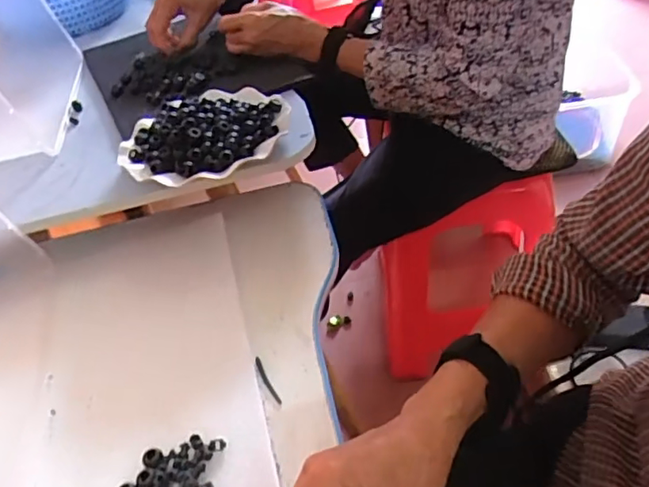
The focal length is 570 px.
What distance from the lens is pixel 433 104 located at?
0.76 m

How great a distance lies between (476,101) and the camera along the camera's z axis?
74.6 centimetres

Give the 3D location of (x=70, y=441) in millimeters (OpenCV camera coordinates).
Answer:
(-211, 165, 485)

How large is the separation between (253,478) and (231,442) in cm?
3.4

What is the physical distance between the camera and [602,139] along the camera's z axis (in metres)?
1.51

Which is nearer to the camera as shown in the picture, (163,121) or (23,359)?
(23,359)

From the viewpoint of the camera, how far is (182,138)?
23.99 inches

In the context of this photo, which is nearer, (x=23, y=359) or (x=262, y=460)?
(x=262, y=460)

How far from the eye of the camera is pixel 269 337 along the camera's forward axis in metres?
0.54

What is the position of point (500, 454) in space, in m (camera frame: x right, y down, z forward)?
(0.167, 0.200, 0.526)

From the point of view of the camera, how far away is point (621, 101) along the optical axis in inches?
55.11

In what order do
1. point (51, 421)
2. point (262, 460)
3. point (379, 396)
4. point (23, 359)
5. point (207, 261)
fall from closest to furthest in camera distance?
point (262, 460) → point (51, 421) → point (23, 359) → point (207, 261) → point (379, 396)

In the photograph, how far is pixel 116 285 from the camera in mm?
617

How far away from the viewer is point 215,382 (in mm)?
506

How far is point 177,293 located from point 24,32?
72.2cm

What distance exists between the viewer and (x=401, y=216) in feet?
2.80

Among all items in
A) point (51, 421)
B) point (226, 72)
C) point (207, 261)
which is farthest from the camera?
point (226, 72)

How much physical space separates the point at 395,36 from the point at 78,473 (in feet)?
2.37

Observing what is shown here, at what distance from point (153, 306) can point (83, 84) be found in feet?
1.39

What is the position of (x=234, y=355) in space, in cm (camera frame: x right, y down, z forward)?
(-8.2, 10.3, 52.6)

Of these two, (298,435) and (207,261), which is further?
(207,261)

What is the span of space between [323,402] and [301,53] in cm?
51.2

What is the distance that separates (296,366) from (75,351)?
0.713ft
